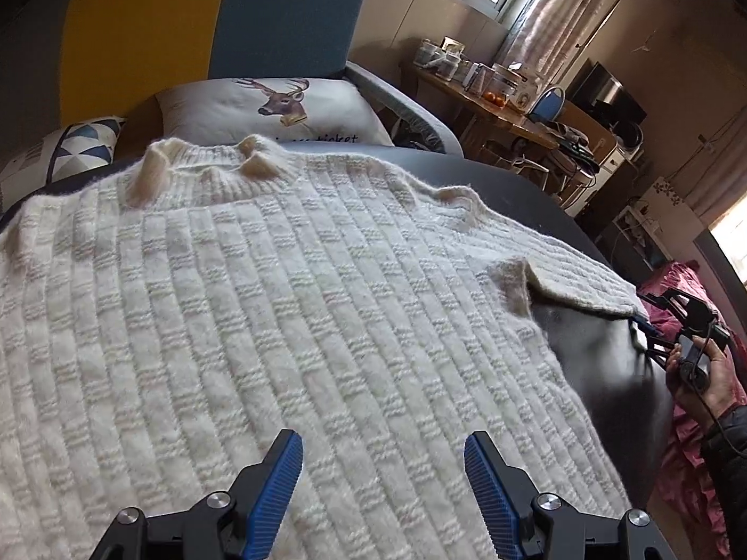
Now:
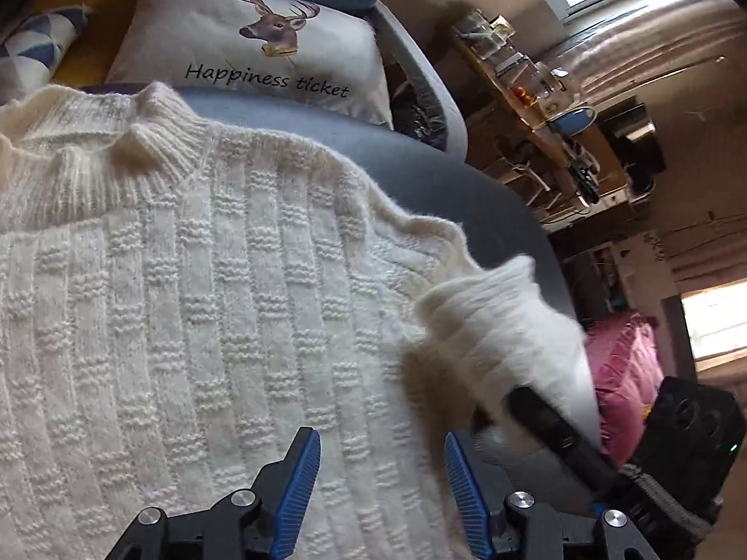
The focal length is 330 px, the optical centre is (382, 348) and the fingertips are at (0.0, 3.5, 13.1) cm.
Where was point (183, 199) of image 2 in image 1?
[299, 189]
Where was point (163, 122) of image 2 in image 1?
[270, 153]
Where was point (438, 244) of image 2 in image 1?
[460, 200]
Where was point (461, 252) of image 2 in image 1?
[479, 203]
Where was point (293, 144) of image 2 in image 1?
[351, 157]
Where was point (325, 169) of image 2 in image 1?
[375, 167]
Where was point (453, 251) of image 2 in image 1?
[472, 203]
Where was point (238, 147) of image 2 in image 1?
[320, 163]
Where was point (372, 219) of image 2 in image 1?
[414, 192]
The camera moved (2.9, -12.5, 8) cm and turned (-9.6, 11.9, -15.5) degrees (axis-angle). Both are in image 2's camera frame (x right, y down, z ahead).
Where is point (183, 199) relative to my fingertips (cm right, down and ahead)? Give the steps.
In image 1: (299, 189)
Lens distortion: large, but it mostly cancels out here
Corrected for the turn = (299, 189) rotated by (9.6, -11.9, 15.5) degrees = (272, 70)
Shift in y = 70 - 199 = -129 px
Pixels from centre = 70 - 348 = -278 px
Depth = (focal length * move down - pixels from centre * move ahead) / shift = (330 * (-12.5) - (-278) * 8) / (-129) = (-4125 - (-2224)) / (-129) = -1901 / (-129) = 14.7 cm
Right of the camera ≈ -11.2 cm
Down from the camera ≈ -8.4 cm
Offset = (right, down, depth) - fingertips = (-11.2, -8.4, 14.7) - (0.0, 3.5, 13.1) = (-11.2, -11.9, 1.6) cm
Between the fingers? no
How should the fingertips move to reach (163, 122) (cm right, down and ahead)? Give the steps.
In image 1: (270, 153)
Lens distortion: large, but it mostly cancels out here
Corrected for the turn = (270, 153) rotated by (9.6, -11.9, 15.5) degrees = (246, 6)
Shift in y = 6 - 122 = -116 px
Pixels from centre = 6 - 348 = -342 px
Depth = (focal length * move down - pixels from centre * move ahead) / shift = (330 * (-12.5) - (-342) * 8) / (-116) = (-4125 - (-2736)) / (-116) = -1389 / (-116) = 12.0 cm
Right of the camera ≈ -12.3 cm
Down from the camera ≈ -12.7 cm
Offset = (right, down, depth) - fingertips = (-12.3, -12.7, 12.0) - (0.0, 3.5, 13.1) = (-12.3, -16.2, -1.1) cm
Between the fingers? no
